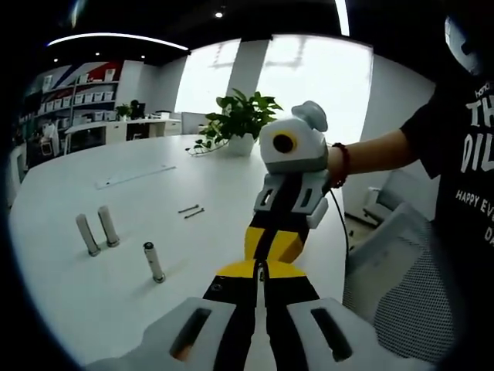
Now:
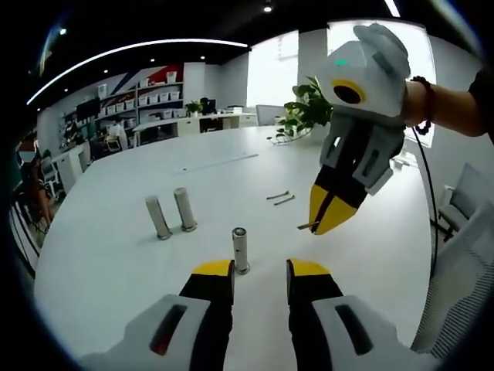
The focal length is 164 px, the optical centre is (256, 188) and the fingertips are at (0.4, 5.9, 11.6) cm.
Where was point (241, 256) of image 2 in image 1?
[155, 267]
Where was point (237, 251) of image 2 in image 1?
[151, 262]
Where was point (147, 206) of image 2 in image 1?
[77, 224]
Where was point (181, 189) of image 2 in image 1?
[103, 208]
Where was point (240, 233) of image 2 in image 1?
[149, 247]
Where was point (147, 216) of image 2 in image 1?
[77, 233]
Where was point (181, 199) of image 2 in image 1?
[104, 216]
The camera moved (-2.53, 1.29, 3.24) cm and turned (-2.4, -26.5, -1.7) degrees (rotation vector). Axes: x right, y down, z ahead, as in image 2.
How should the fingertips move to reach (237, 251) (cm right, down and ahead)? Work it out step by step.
Same point in image 1: (151, 262)
Lens distortion: too large to triangulate
Estimated depth: about 15.3 cm
Right of the camera: about -1.9 cm
Down from the camera: about 6.3 cm
From the fingertips = (right, down, depth) - fingertips = (-1.9, 6.3, 15.3) - (0.4, 5.9, 11.6) = (-2.3, 0.4, 3.7) cm
Between the fingers? no
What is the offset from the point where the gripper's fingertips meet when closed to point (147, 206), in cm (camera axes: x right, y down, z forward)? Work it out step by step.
Same point in image 1: (77, 224)
Lens distortion: too large to triangulate
Estimated depth: about 17.9 cm
Right of the camera: about -14.2 cm
Down from the camera: about 2.4 cm
From the fingertips = (right, down, depth) - fingertips = (-14.2, 2.4, 17.9) - (0.4, 5.9, 11.6) = (-14.6, -3.5, 6.3) cm
Between the fingers? no
